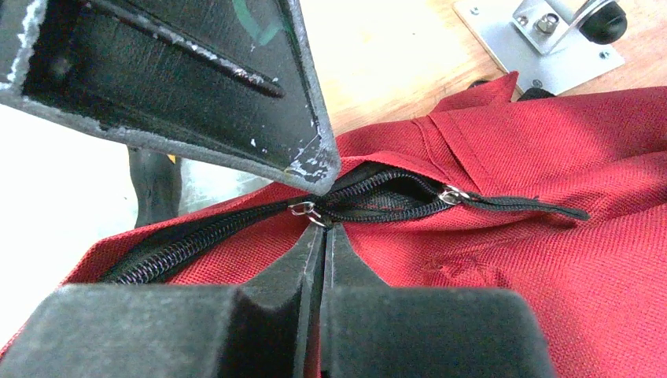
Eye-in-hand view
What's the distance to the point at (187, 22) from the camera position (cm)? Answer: I'd estimate 7.1 cm.
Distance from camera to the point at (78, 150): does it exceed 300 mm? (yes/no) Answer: no
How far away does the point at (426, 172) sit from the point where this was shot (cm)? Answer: The camera is 13.4 cm from the point at (426, 172).
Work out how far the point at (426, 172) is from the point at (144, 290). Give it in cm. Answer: 11.5 cm
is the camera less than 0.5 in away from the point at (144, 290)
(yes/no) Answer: no
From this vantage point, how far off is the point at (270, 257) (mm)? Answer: Close to 128 mm.
